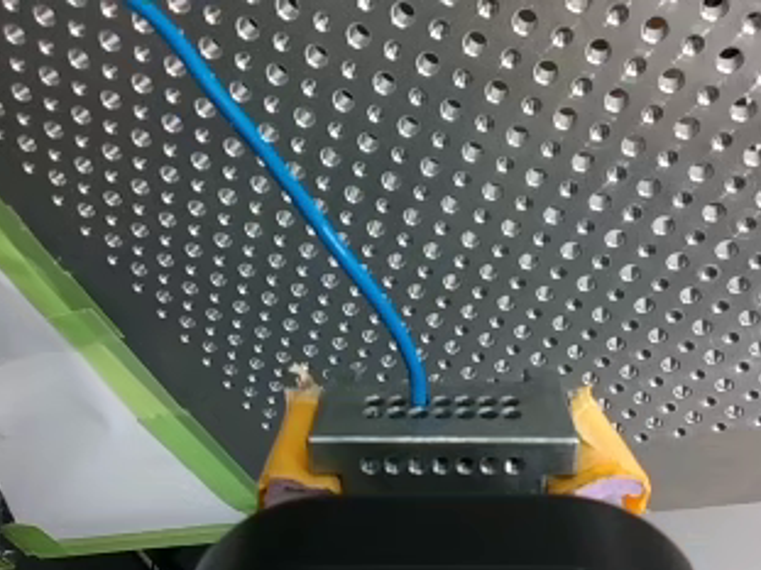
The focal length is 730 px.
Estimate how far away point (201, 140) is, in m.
0.33
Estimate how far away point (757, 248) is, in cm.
30.5
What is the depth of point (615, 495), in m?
0.11
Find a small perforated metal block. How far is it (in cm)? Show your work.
Position in the image: (480, 444)
Edges: (309, 445), (575, 433)
Size in the image = √((575 − 309)² + (445 − 433)²) = 266 px
True size ≈ 3.9 cm
Depth = focal length × true size / size in the image = 730 × 3.9 / 266 = 10.7 cm
